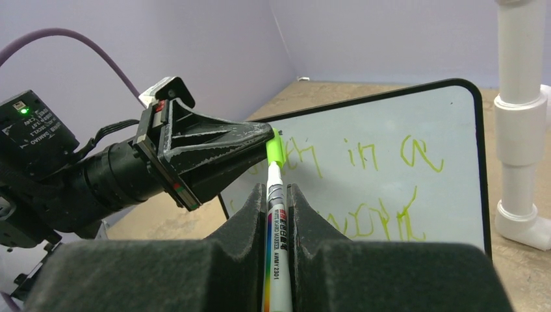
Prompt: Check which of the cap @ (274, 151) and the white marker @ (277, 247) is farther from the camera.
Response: cap

